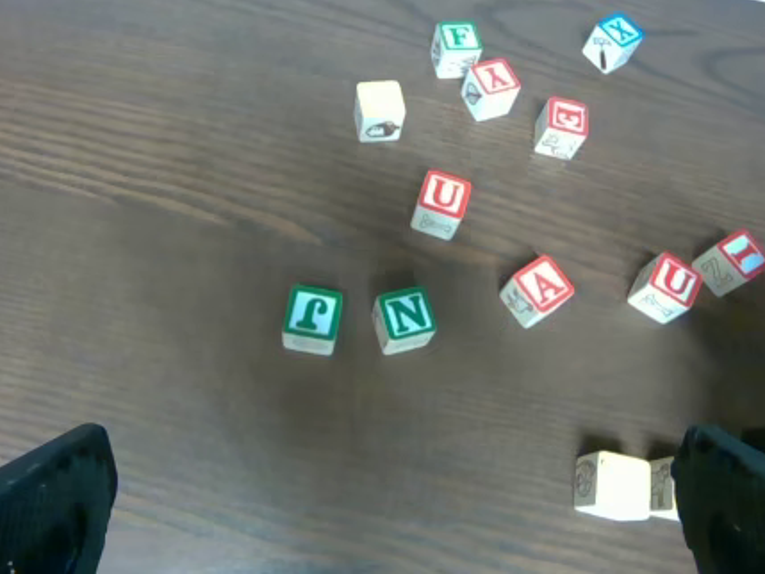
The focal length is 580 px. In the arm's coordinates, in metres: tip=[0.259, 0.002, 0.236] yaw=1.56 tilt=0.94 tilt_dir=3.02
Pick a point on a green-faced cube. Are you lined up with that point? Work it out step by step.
Green-faced cube: pixel (311, 323)
Where the gripper would land, going straight down: (319, 522)
Gap right in the image ≈ -0.012 m
Gap up in the image ≈ 0.100 m
Image right, in the arm's axes = (cos(yaw), sin(yaw)) = (cos(1.56), sin(1.56)) = (0.011, 1.000)
Image up, in the arm's axes = (-sin(yaw), cos(yaw)) = (-1.000, 0.011)
Move = gap right × image right + gap up × image up = -0.012 × (0.011, 1.000) + 0.100 × (-1.000, 0.011) = (-0.100, -0.011) m
Target = tip + move = (0.259, 0.002) + (-0.100, -0.011) = (0.159, -0.009) m
Distance to move = √((-0.100)² + (-0.011)²) = 0.101 m
Lined up (within 0.02 m)? 0.101 ≥ 0.02, so no
